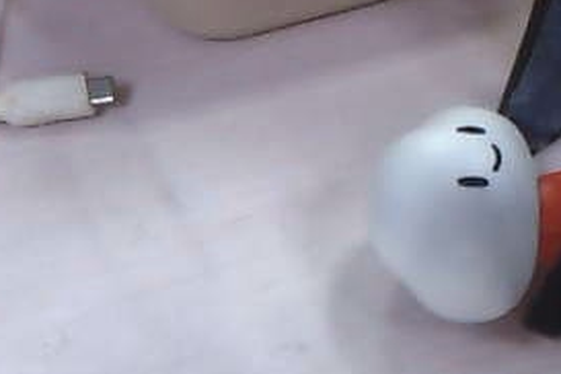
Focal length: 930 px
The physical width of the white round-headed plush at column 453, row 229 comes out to 1.4 inches.
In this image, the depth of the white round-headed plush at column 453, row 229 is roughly 7.8 inches.
